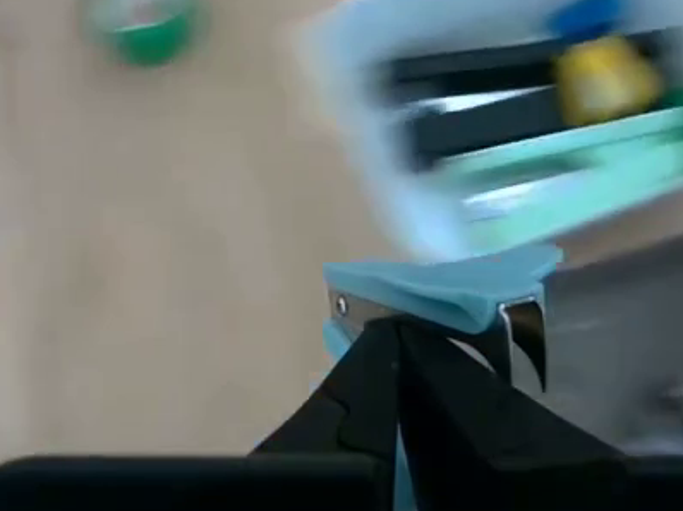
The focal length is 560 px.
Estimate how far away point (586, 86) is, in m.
0.28
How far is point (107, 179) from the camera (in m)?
0.34
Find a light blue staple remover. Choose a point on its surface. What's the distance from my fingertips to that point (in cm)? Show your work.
Where the fingertips would meet: pixel (392, 341), depth ≈ 10.9 cm
Light blue staple remover: pixel (476, 295), depth ≈ 10.0 cm
Forward = object depth - fingertip depth = 10.0 - 10.9 = -0.9 cm
Right of the fingertips ≈ 1.4 cm
Down from the fingertips ≈ -1.0 cm
Distance = sqrt(forward^2 + right^2 + down^2) = sqrt((-0.9)^2 + 1.4^2 + (-1.0)^2) = 1.9 cm
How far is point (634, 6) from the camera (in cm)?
30.2
